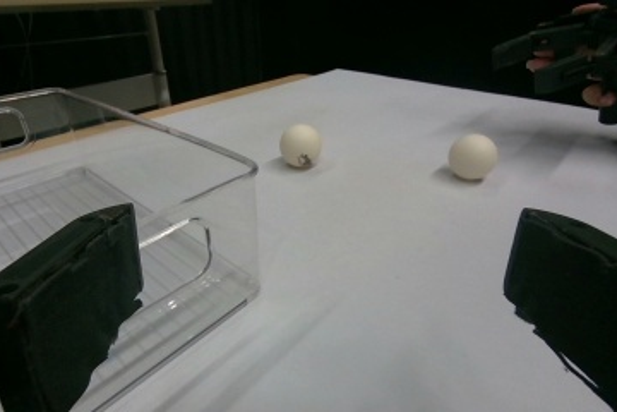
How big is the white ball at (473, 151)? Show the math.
Actual size ≈ 3.9 cm
Edges: (473, 134), (473, 179)
Size in the image = 179 - 134 = 45 px
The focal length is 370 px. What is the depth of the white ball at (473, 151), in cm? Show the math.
Distance from the camera = focal length * actual size / size in the image = 370 * 3.9 / 45 = 32.1 cm
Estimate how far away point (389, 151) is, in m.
0.396
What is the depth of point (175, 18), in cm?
149.4
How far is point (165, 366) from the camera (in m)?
0.176
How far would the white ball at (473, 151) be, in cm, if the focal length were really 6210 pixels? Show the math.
Distance from the camera = focal length * actual size / size in the image = 6210 * 3.9 / 45 = 538.2 cm
